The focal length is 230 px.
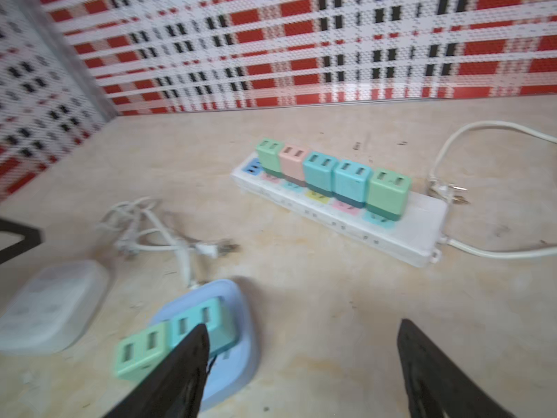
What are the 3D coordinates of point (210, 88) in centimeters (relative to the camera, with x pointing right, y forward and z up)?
(-18.6, 66.5, 31.2)

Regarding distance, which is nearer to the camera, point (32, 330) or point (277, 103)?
point (32, 330)

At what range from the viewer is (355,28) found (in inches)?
18.31

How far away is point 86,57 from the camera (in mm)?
692

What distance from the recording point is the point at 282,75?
1.907ft

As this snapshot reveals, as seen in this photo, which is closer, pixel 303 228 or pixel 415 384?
pixel 415 384

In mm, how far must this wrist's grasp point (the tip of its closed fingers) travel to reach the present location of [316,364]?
151

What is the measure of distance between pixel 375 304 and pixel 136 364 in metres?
0.212

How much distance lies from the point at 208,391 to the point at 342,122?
44.9 cm

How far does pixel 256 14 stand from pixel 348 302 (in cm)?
56.2

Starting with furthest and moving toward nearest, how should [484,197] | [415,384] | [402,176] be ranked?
[484,197] > [402,176] > [415,384]

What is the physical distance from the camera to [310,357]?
0.222 metres

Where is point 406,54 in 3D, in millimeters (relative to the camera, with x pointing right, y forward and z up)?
(272, 466, 304)

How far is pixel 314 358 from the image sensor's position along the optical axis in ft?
0.722

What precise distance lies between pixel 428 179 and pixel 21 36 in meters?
0.945

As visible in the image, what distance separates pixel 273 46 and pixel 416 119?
0.354m

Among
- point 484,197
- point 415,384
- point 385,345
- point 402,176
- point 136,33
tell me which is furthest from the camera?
point 136,33

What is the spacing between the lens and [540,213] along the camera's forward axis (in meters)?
0.249

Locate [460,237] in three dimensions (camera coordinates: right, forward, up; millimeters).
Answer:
(213, 256, -31)

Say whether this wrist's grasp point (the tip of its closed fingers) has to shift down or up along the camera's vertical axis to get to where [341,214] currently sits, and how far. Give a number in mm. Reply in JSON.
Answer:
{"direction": "up", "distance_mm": 43}

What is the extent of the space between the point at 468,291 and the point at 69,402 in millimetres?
413

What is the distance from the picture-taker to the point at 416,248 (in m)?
0.231

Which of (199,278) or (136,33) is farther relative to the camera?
(136,33)

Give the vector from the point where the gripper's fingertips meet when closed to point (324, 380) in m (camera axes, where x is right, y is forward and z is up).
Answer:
(0.033, 0.112, -0.093)

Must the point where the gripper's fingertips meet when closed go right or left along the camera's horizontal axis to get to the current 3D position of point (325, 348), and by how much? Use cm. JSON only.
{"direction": "right", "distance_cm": 3.7}

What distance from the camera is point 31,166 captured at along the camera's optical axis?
2.136 feet

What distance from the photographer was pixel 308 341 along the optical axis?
0.757 feet
